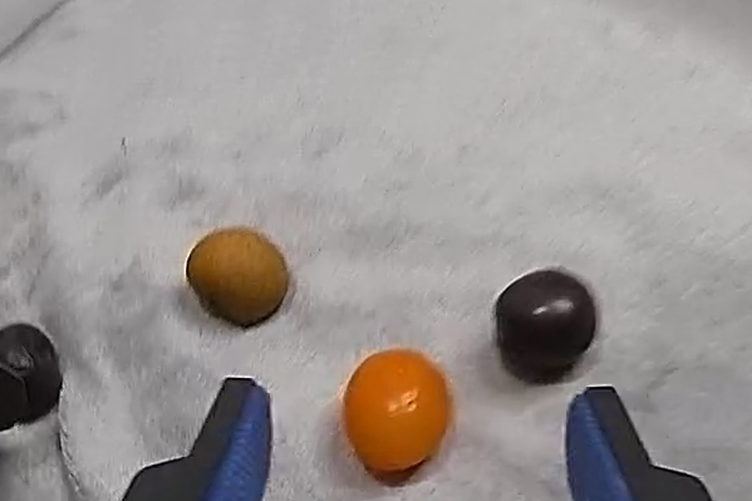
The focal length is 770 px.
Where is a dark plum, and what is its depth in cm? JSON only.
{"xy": [29, 359], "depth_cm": 19.5}
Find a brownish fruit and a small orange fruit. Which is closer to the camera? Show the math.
Brownish fruit: pixel (236, 275), depth ≈ 19.8 cm
Small orange fruit: pixel (396, 413), depth ≈ 15.9 cm
Comparison: 15.9 < 19.8
Answer: small orange fruit
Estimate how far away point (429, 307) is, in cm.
19.7
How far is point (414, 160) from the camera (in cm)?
23.4
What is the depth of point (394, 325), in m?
0.195
